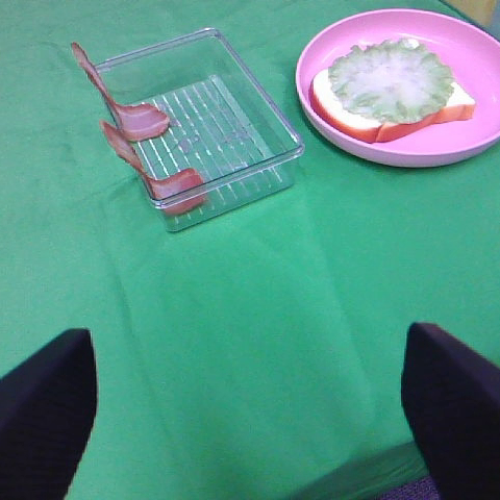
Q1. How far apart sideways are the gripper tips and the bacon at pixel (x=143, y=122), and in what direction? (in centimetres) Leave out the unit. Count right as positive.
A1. -9.5

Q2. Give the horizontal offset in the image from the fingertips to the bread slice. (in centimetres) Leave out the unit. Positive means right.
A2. 11.2

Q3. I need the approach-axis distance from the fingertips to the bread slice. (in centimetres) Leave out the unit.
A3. 35.8

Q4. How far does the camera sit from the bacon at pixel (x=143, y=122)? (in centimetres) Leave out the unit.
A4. 50.0

